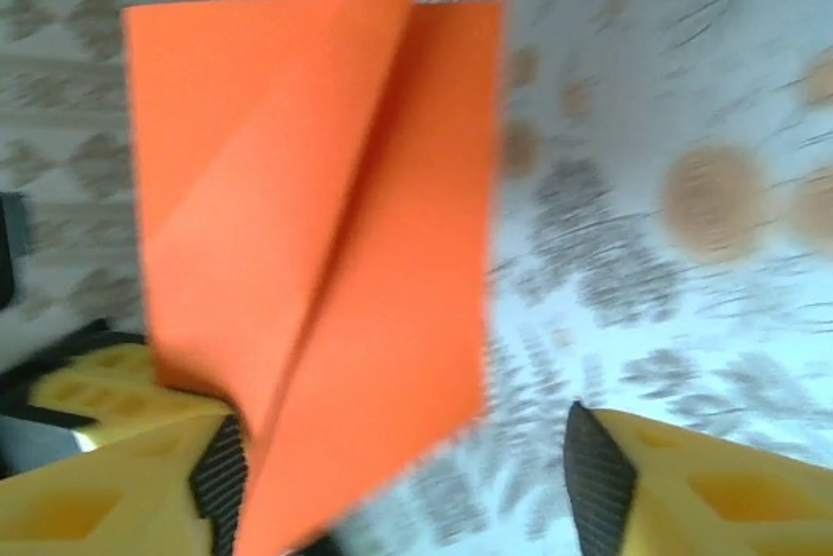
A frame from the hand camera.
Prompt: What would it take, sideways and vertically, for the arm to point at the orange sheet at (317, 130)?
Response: 0.018 m to the left, 0.028 m up

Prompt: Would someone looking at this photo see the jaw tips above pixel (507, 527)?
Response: yes

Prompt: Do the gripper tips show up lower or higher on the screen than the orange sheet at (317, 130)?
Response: lower

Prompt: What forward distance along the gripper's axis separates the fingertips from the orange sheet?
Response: 0.062 m

